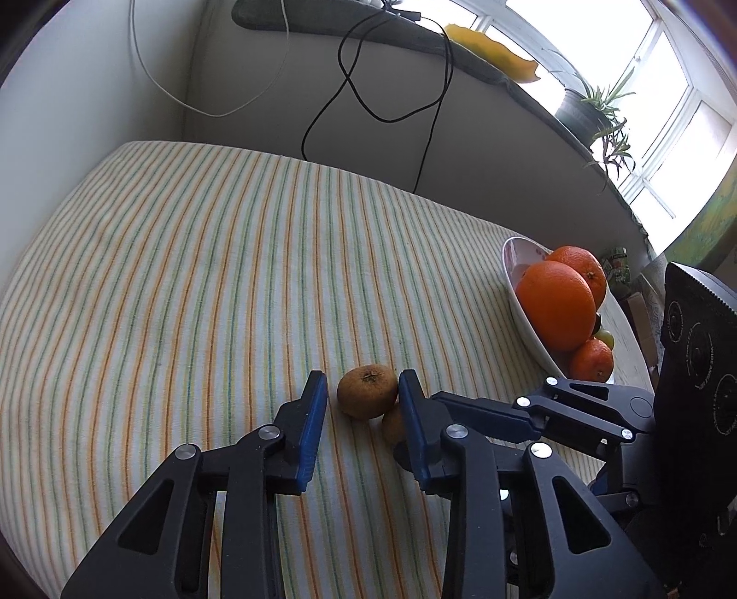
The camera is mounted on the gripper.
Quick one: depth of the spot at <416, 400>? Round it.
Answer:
I'd estimate 10 cm.
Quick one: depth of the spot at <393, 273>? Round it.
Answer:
I'd estimate 19 cm.
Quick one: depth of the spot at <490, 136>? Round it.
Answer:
I'd estimate 40 cm.
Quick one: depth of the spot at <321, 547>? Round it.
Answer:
I'd estimate 8 cm.
